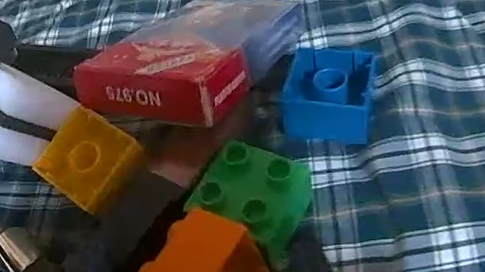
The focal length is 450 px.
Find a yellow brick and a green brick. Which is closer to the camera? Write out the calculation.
Yellow brick: at (87, 166), depth ~ 15.8 cm
Green brick: at (254, 195), depth ~ 13.6 cm
Comparison: 13.6 < 15.8
Closer: green brick
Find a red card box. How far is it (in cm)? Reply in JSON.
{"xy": [163, 83], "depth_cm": 14.6}
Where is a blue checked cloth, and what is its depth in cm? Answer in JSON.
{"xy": [460, 47], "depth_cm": 17.7}
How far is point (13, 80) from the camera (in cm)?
15.9
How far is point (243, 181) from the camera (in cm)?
14.3
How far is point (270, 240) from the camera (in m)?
0.129
